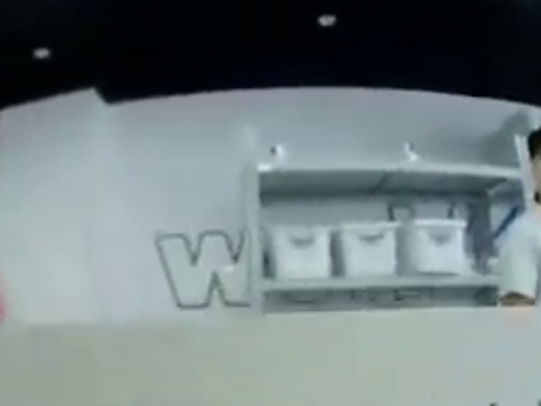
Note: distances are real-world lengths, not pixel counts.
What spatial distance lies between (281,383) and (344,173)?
2.120 metres

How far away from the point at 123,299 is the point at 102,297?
13.1 cm

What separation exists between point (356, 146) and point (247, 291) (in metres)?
1.152

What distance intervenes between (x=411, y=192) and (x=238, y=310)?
49.09 inches

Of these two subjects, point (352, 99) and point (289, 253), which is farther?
point (352, 99)

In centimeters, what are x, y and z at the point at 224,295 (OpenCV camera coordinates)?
(-27.0, 54.2, 256.5)

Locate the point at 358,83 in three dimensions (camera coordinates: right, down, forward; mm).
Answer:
(621, -855, 3013)

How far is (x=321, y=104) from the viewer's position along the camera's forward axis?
113.93 inches

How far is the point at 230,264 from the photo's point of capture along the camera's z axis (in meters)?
2.612

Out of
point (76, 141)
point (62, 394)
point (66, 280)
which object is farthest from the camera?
point (76, 141)

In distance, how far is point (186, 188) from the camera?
8.928 feet

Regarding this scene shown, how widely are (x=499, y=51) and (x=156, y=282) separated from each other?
274.2cm

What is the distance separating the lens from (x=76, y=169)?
261.5 centimetres

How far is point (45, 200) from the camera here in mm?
2543

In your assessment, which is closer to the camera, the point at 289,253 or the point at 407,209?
the point at 289,253

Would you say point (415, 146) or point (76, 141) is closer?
point (76, 141)

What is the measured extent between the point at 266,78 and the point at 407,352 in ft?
9.616

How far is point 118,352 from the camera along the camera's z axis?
0.144 m

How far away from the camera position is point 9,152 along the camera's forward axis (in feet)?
8.565

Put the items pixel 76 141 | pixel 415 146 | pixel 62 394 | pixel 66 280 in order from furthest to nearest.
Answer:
1. pixel 415 146
2. pixel 76 141
3. pixel 66 280
4. pixel 62 394

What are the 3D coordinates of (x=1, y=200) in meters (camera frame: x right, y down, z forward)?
(-1.707, -0.096, 2.513)

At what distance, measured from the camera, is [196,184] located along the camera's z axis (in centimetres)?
273.0

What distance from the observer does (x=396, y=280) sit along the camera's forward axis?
2.039m
